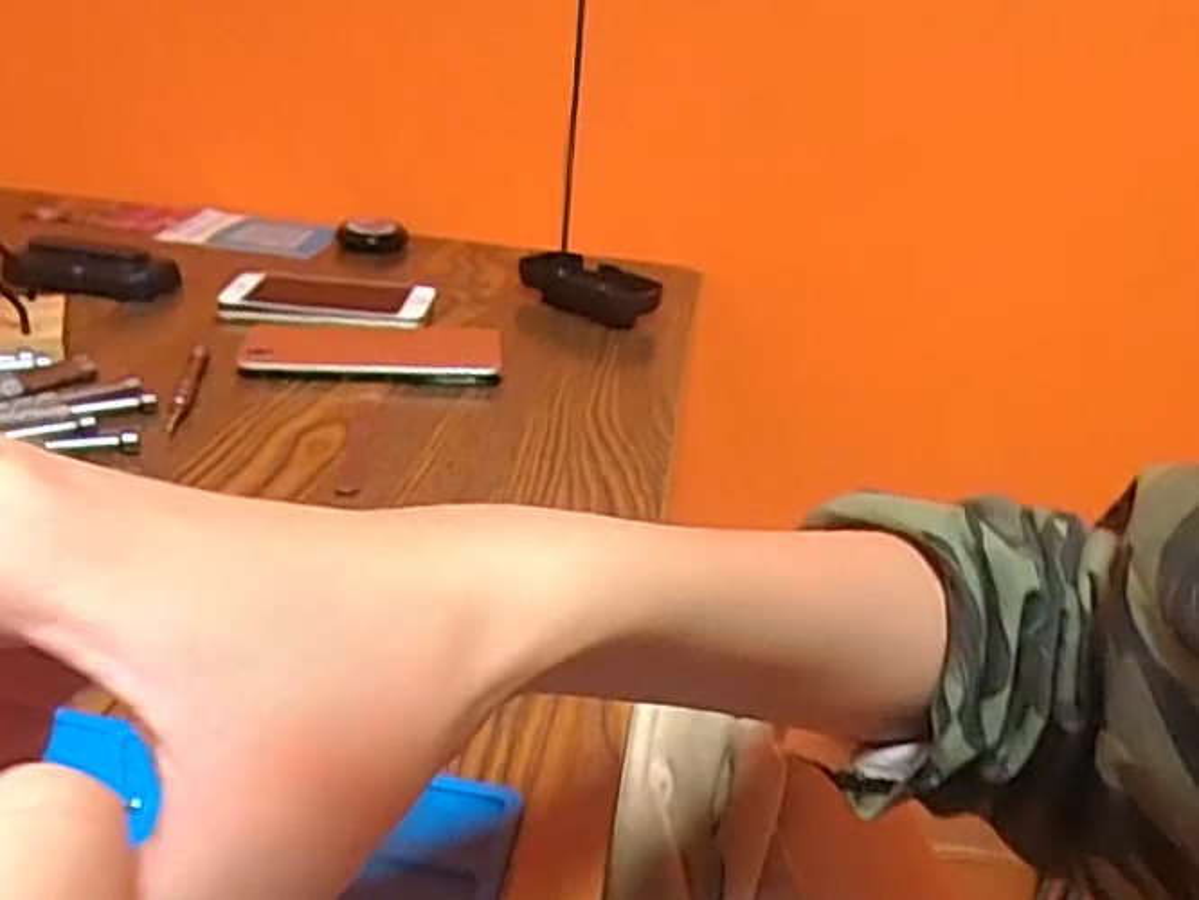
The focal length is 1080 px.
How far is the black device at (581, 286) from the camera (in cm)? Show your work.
Edge pixels: (519, 261), (654, 311)
Actual span parallel to the image plane ~ 10.4 cm
Span in pixels = sqrt((654 - 519)**2 + (311 - 261)**2) = 144 px
Distance = focal length * actual span / span in pixels = 1080 * 10.4 / 144 = 78.0 cm
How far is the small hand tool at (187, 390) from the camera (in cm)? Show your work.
Edge pixels: (205, 345), (169, 435)
Actual span parallel to the image plane ~ 5.3 cm
Span in pixels = sqrt((205 - 169)**2 + (435 - 345)**2) = 97 px
Distance = focal length * actual span / span in pixels = 1080 * 5.3 / 97 = 59.0 cm
